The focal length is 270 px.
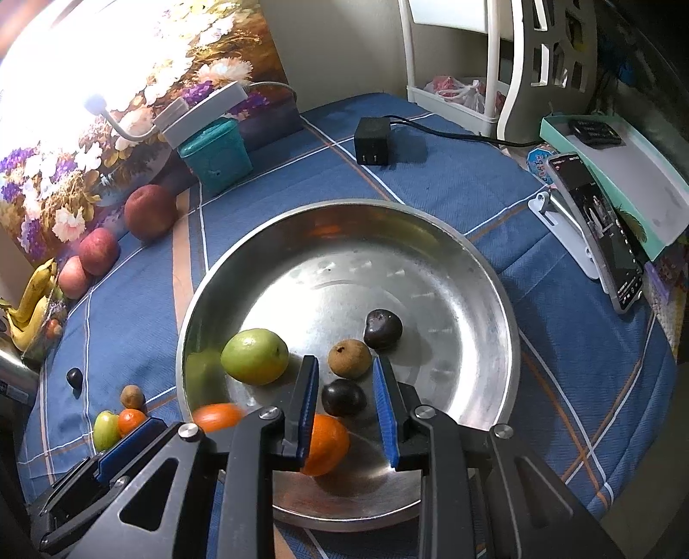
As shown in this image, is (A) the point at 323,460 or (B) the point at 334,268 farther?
(B) the point at 334,268

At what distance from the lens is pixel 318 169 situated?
11.57 inches

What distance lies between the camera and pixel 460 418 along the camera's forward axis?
141 millimetres

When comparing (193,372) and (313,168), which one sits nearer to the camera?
(193,372)

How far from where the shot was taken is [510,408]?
11.5cm

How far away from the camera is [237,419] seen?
14.1 cm

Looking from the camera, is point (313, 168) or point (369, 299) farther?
point (313, 168)

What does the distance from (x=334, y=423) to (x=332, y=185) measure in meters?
0.24

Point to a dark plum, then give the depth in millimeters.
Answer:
(343, 398), 149 millimeters

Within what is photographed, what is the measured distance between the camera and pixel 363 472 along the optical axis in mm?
139

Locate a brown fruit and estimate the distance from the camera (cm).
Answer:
(349, 358), 15.7 cm

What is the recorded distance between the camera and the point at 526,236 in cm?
20.5

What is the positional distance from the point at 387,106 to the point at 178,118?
339mm

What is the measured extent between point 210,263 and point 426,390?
22.8 centimetres

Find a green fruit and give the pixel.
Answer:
[254, 356]

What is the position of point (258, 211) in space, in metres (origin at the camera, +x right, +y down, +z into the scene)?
(-0.094, -0.093, 0.271)

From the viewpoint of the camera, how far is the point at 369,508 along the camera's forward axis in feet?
0.36

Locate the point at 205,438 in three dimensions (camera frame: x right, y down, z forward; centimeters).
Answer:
(-4.3, 4.5, 6.6)

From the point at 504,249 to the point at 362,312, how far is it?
0.14m

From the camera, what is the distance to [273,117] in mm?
330

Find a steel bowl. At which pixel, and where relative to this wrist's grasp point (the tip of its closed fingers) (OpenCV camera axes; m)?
(495, 284), offset (0.099, -0.044, 0.023)
